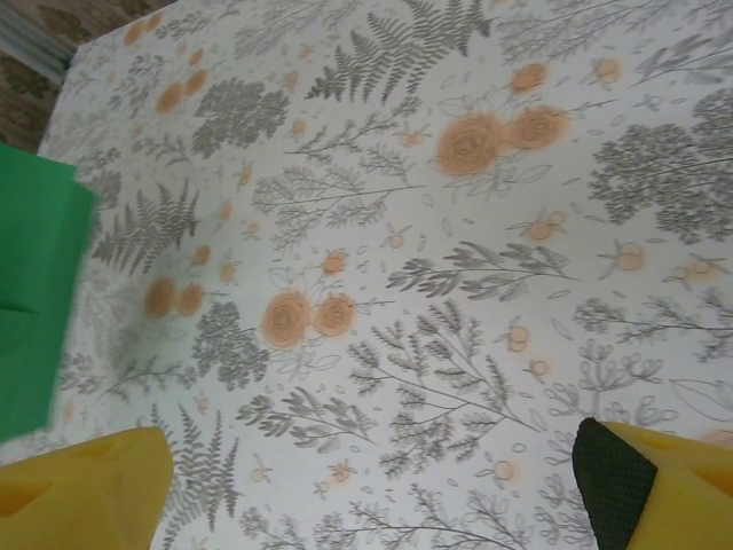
Depth-wise, along the approach, the green paper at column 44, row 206 lies in front of the fingers by 18.0 cm.
The lateral move that lines the hand up with the green paper is 18.8 cm left.
